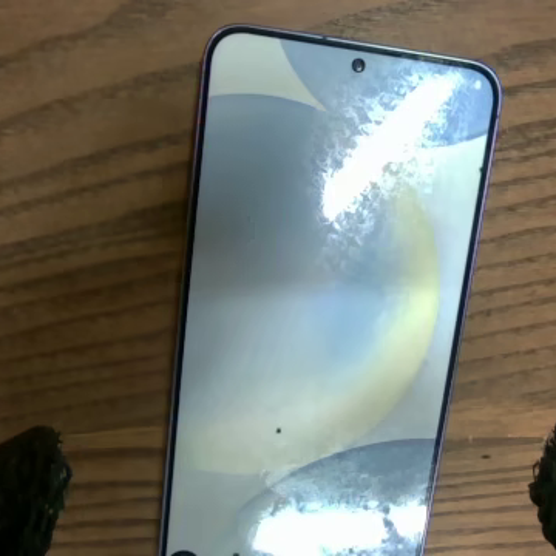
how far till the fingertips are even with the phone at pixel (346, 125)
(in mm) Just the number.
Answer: 64
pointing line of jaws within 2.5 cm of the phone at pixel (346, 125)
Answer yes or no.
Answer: no
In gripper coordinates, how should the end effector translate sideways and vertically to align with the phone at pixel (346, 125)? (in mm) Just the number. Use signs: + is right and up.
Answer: (10, 51)
